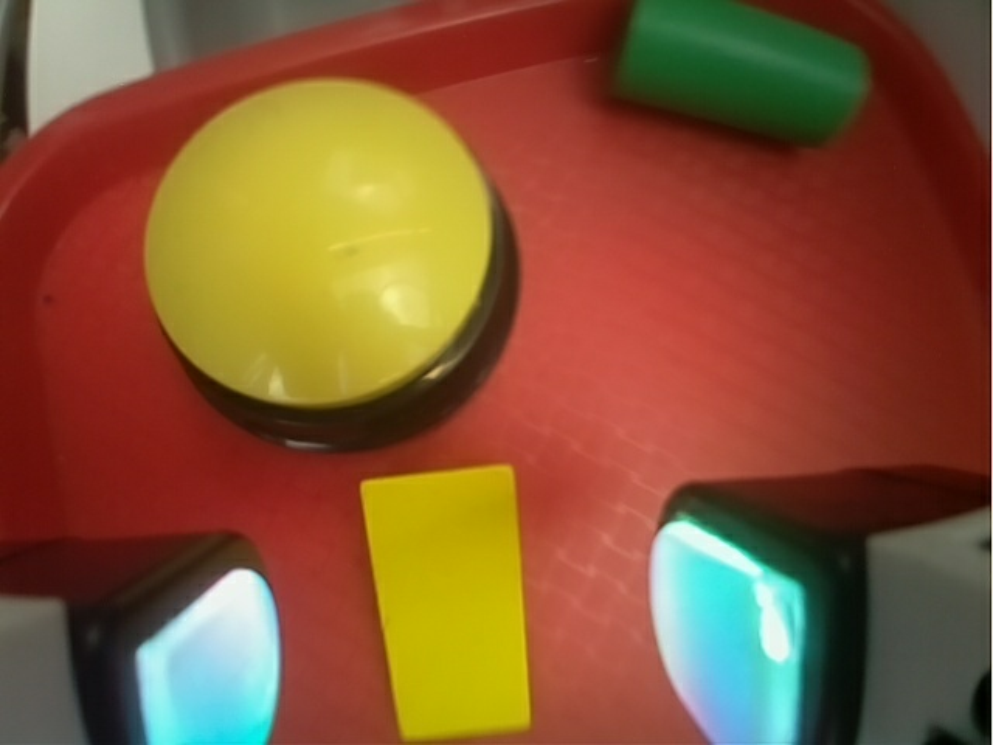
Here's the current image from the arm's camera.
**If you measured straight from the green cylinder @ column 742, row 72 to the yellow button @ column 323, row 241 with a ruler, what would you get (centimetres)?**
Roughly 10.9 centimetres.

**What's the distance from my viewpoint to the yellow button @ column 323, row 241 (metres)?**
It's roughly 0.098 metres from the lens.

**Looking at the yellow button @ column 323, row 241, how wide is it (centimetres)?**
6.8 centimetres wide.

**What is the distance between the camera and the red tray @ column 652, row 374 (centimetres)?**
Its depth is about 13.0 centimetres.

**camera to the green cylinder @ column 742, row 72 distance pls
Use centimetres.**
It's roughly 12.0 centimetres from the lens.

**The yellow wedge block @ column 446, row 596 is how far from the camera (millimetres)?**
103 millimetres from the camera.

